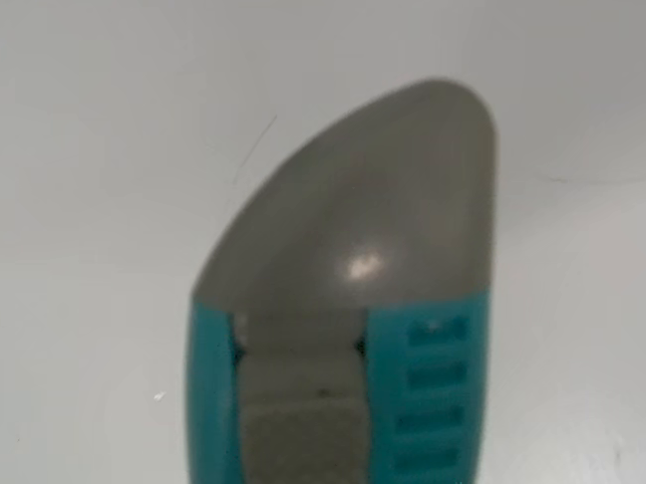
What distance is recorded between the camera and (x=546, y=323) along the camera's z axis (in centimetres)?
18.3

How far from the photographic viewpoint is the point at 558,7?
0.18 metres

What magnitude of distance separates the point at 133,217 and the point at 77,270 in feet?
0.07

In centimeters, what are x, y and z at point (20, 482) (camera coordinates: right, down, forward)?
(-8.9, 6.5, 19.9)

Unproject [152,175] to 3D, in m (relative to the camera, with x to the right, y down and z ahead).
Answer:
(-0.048, -0.018, 0.189)

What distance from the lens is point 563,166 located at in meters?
0.18

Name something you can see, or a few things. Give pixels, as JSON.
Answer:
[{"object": "teal knife", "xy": [341, 455]}]

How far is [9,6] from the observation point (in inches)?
7.46

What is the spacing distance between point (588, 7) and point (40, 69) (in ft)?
0.50

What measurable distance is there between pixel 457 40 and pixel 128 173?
98 millimetres

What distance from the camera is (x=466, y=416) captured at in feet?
0.25

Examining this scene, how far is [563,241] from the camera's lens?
181mm

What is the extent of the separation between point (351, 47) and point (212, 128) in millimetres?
44

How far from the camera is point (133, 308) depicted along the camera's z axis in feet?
0.63

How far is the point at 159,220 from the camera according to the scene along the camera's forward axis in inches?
7.48
